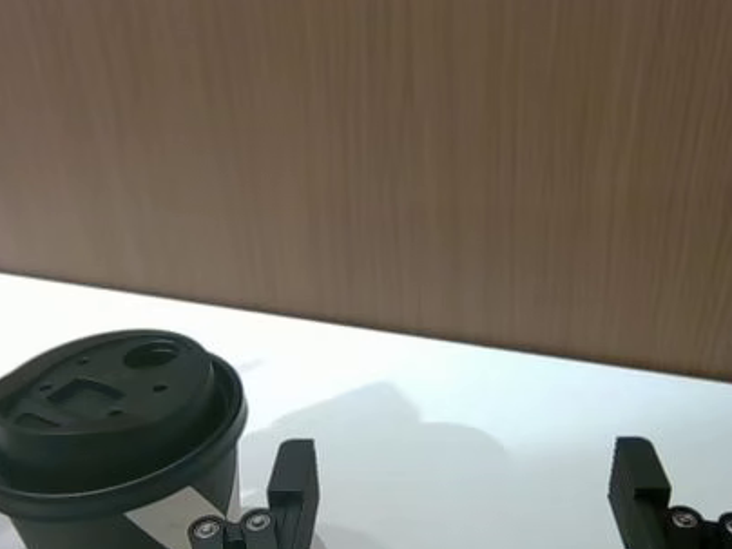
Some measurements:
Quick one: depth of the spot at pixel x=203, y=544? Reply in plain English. Approximately 14.5 cm.
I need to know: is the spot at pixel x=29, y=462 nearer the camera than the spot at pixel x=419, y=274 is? yes
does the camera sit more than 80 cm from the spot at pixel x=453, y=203 no
